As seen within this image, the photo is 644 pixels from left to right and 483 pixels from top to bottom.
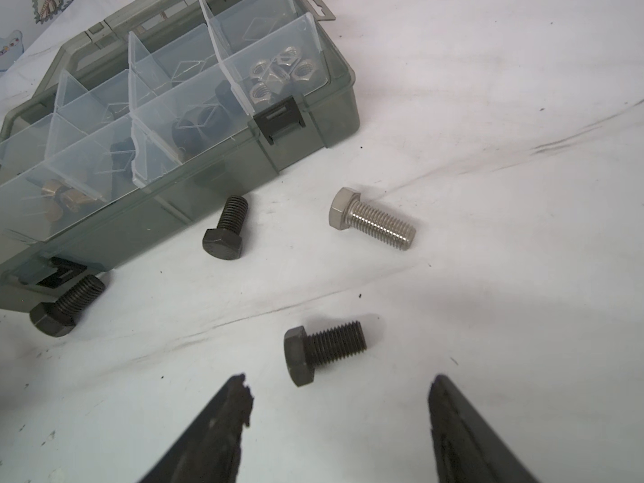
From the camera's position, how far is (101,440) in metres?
0.20

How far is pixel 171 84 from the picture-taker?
269mm

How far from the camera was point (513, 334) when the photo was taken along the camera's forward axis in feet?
0.48

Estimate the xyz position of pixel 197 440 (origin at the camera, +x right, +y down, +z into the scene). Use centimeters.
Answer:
(-2.7, 4.1, 7.2)

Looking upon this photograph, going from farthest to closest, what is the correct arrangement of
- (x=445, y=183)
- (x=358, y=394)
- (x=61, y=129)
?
(x=61, y=129) → (x=445, y=183) → (x=358, y=394)

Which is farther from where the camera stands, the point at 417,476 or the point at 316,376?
the point at 316,376

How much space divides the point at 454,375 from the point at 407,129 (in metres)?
0.15

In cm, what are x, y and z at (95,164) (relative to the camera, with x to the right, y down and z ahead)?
(-17.3, -5.6, 23.6)

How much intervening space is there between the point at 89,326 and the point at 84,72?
228 mm

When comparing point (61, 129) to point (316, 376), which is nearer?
point (316, 376)

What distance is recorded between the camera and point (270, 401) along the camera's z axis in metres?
0.17

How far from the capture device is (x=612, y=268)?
0.14m

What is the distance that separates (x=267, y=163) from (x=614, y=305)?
0.673 ft

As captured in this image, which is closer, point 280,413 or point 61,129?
point 280,413

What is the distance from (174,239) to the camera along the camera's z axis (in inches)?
9.41

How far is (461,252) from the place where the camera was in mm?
168

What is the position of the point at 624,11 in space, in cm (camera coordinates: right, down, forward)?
(21.2, -15.1, 19.2)

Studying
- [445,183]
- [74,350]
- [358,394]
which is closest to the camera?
[358,394]

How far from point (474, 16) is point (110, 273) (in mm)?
350

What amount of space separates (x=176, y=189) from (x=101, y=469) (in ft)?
0.51

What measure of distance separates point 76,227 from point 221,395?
18.0 cm

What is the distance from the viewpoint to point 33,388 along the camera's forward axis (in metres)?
0.23

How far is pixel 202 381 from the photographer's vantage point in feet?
0.62
